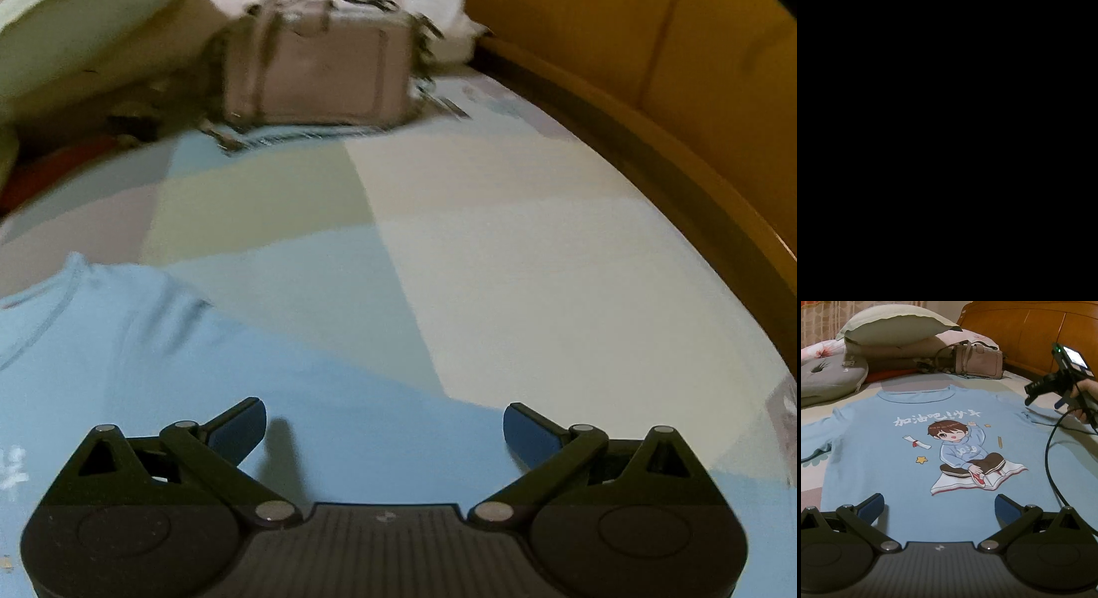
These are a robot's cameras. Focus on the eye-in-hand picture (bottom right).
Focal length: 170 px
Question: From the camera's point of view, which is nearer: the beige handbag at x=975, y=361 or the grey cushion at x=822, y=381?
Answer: grey cushion

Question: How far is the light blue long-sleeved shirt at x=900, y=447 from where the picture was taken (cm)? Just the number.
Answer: 22.2

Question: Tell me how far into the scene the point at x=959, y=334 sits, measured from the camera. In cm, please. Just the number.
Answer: 73.0

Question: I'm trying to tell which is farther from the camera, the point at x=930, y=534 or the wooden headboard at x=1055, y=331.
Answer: wooden headboard at x=1055, y=331

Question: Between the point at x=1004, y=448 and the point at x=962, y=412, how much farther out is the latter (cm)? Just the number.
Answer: 8.7

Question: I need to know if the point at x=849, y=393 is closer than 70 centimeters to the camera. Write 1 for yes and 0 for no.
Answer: 1

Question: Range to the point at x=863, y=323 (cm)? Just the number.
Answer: 35.6

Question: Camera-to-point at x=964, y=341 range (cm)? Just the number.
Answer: 60.7

